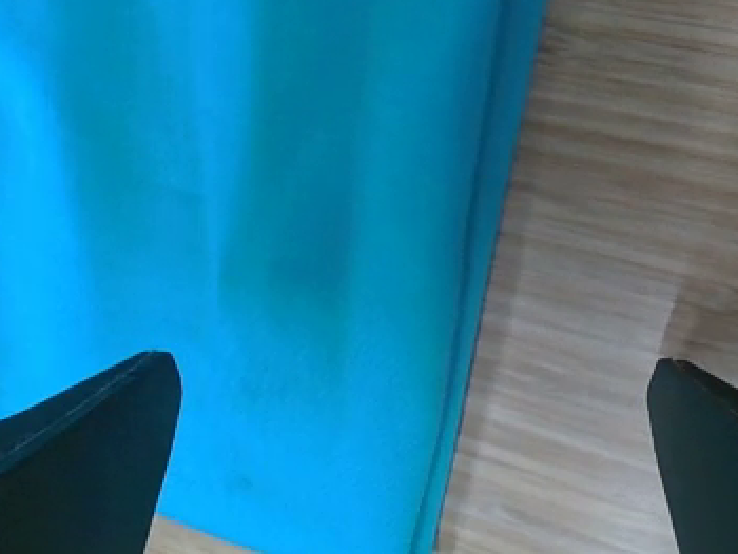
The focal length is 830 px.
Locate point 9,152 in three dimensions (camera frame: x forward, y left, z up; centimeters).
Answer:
(18.4, 7.8, 2.7)

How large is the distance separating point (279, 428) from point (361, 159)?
0.07m

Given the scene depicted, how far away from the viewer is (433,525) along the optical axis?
19.3cm

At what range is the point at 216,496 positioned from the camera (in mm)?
196

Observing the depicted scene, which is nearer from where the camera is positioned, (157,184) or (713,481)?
(713,481)

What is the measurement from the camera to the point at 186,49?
0.495 feet

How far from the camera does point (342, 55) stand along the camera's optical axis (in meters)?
0.14

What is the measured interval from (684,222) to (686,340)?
0.02m

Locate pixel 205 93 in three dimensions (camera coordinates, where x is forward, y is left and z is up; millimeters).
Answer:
(153, 30, 34)

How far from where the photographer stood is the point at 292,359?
0.17 metres

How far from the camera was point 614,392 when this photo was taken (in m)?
0.16

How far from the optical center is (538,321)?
0.528 ft

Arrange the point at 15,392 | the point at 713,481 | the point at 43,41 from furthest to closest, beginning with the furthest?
the point at 15,392
the point at 43,41
the point at 713,481

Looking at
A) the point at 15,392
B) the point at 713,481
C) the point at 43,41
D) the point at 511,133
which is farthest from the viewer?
the point at 15,392

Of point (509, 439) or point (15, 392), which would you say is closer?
point (509, 439)

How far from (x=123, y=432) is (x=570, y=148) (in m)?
0.09

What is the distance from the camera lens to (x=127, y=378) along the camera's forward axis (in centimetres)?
12.8

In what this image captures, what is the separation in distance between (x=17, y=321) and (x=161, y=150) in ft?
0.22

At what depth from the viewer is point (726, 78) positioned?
0.412 ft

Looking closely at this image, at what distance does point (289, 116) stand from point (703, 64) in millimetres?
70

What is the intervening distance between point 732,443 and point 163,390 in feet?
0.30

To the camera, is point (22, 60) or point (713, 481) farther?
point (22, 60)

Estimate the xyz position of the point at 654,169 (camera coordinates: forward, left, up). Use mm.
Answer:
(137, -48, 18)
